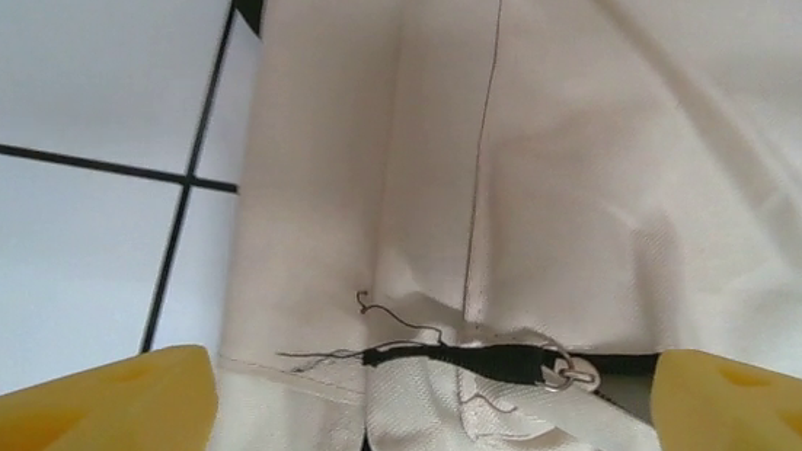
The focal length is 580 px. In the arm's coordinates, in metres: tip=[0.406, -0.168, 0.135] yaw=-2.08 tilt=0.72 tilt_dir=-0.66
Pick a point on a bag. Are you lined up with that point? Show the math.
Bag: pixel (619, 105)
Spot straight below the gripper: (399, 349)
Offset right in the picture: about 0.066 m
Offset up in the picture: about 0.072 m
Picture right, in the arm's axes = (cos(yaw), sin(yaw)) = (cos(-2.08), sin(-2.08)) = (-0.487, -0.873)
Picture up, in the arm's axes = (-sin(yaw), cos(yaw)) = (0.873, -0.487)
Move = offset right * picture right + offset up * picture up = 0.066 * (-0.487, -0.873) + 0.072 * (0.873, -0.487) = (0.031, -0.093) m
Target = tip + move = (0.406, -0.168) + (0.031, -0.093) = (0.437, -0.261) m
Length of the move = sqrt(0.031^2 + (-0.093)^2) = 0.098 m
Lined up (within 0.02 m)? 0.098 >= 0.02, so no
